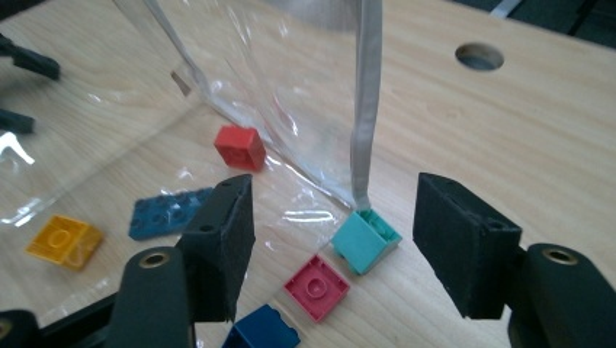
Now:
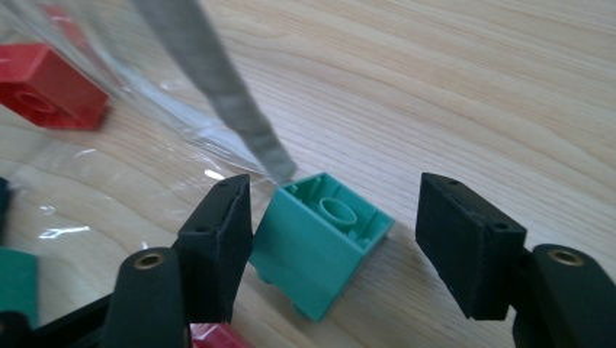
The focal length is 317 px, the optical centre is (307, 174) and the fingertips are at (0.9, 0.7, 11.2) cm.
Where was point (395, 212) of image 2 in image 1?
[406, 235]
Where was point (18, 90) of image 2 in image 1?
[233, 149]
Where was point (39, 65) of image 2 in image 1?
[252, 139]
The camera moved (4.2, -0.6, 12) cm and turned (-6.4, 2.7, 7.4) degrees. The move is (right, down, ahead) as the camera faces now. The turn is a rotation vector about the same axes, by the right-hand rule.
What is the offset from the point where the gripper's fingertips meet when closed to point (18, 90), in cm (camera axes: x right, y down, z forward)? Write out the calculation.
In image 1: (233, 149)
Lens distortion: small
Without the rotation = (233, 149) rotated by (6.4, -2.7, -7.4) degrees = (211, 124)
Parallax in x = 211 − 18 = 193 px
Pixels from centre = 211 − 307 = -96 px
Depth = (focal length × move right − pixels from centre × move ahead) ÷ parallax = (317 × 4.2 − (-96) × 12) ÷ 193 = (1331.4 − (-1152)) ÷ 193 = 2483.4 ÷ 193 = 12.9 cm
Right of the camera = (x − centre x) × depth ÷ focal length = (18 − 307) × 12.9 ÷ 317 = -11.8 cm
Down from the camera = (y − centre y) × depth ÷ focal length = (90 − 174) × 12.9 ÷ 317 = -3.4 cm
From the fingertips = (right, down, depth) − fingertips = (-11.8, -3.4, 12.9) − (0.9, 0.7, 11.2) = (-12.7, -4.1, 1.7) cm
Between the fingers? no
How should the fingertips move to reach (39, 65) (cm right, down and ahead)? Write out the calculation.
In image 1: (252, 139)
Lens distortion: small
Without the rotation = (252, 139) rotated by (6.4, -2.7, -7.4) degrees = (229, 111)
Parallax in x = 229 − 39 = 190 px
Pixels from centre = 229 − 307 = -78 px
Depth = (focal length × move right − pixels from centre × move ahead) ÷ parallax = (317 × 4.2 − (-78) × 12) ÷ 190 = (1331.4 − (-936)) ÷ 190 = 2267.4 ÷ 190 = 11.9 cm
Right of the camera = (x − centre x) × depth ÷ focal length = (39 − 307) × 11.9 ÷ 317 = -10.1 cm
Down from the camera = (y − centre y) × depth ÷ focal length = (65 − 174) × 11.9 ÷ 317 = -4.1 cm
From the fingertips = (right, down, depth) − fingertips = (-10.1, -4.1, 11.9) − (0.9, 0.7, 11.2) = (-11.0, -4.8, 0.7) cm
Between the fingers? no
